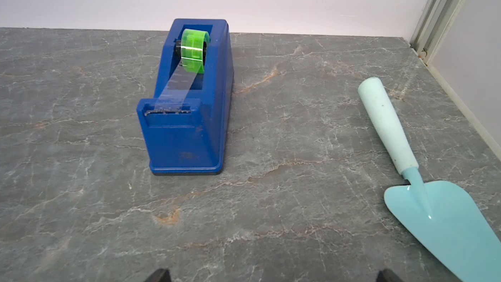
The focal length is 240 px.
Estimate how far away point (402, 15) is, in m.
0.402
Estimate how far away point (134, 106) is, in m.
0.271
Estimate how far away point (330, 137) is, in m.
0.246
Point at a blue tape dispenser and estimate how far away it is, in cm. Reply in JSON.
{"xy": [184, 114], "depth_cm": 17.1}
